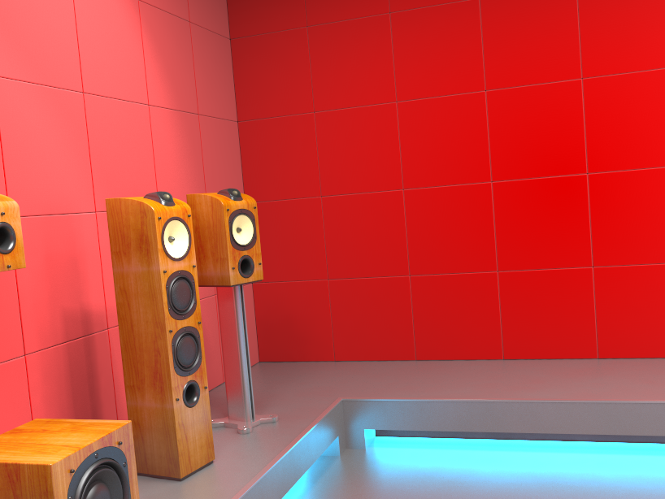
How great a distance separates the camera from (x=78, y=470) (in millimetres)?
1909

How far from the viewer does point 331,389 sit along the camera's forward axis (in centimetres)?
372

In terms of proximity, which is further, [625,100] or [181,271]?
[625,100]

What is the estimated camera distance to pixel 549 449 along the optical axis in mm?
3306

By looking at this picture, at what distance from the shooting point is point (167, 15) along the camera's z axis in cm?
370

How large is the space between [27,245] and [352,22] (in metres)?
2.34

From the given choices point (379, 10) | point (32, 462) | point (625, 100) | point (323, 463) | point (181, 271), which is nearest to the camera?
point (32, 462)

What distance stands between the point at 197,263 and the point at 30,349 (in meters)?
0.81

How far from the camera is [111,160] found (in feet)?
10.4

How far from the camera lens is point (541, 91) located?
12.7 ft

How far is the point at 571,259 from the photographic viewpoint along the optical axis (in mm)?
3900

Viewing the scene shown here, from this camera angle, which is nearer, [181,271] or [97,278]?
[181,271]

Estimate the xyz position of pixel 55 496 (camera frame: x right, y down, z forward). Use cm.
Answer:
(-70, 63, 182)

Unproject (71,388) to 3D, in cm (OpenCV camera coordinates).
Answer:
(-103, 55, 283)

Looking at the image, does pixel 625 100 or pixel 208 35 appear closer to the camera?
pixel 625 100

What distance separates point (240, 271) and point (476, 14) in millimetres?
2003

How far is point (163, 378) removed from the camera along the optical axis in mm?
2587

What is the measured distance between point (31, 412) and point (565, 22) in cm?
317

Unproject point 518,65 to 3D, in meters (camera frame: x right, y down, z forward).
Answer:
(1.00, -0.99, 3.90)

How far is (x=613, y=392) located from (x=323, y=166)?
2.03 meters

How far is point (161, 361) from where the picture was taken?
2.59 metres

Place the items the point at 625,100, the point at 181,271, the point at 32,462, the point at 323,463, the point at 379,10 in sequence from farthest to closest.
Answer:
1. the point at 379,10
2. the point at 625,100
3. the point at 323,463
4. the point at 181,271
5. the point at 32,462

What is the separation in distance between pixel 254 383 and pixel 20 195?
180 centimetres
